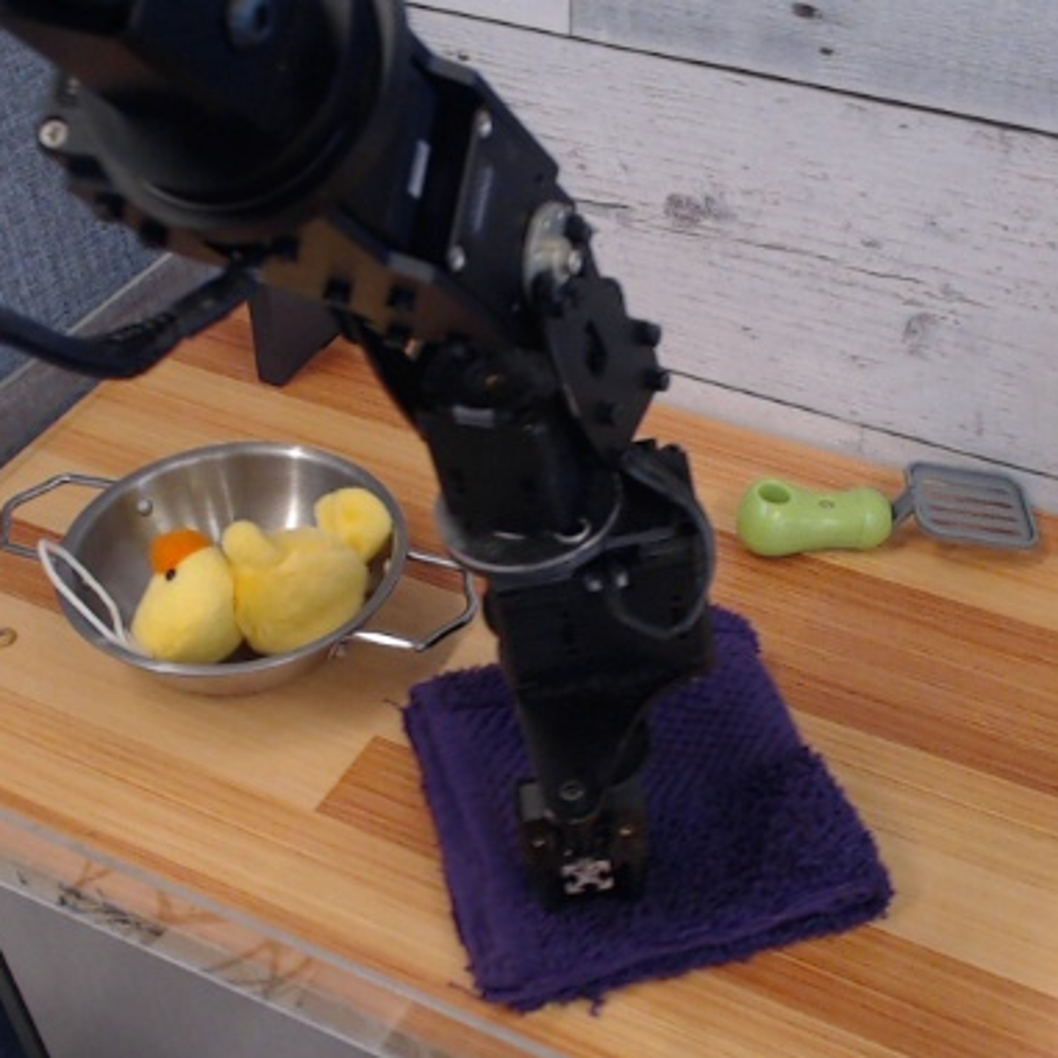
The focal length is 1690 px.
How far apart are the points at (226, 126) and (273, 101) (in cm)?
0.7
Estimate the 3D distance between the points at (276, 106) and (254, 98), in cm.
0.5
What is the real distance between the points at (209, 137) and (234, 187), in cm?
0.7
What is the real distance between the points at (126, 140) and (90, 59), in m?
0.019
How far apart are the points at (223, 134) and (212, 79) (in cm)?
1.8
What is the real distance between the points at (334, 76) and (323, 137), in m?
0.008
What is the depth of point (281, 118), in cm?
22.6
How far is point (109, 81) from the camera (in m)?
0.222
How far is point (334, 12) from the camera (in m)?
0.225
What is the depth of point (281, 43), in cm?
22.1
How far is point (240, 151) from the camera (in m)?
0.227
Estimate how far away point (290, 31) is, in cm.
22.2
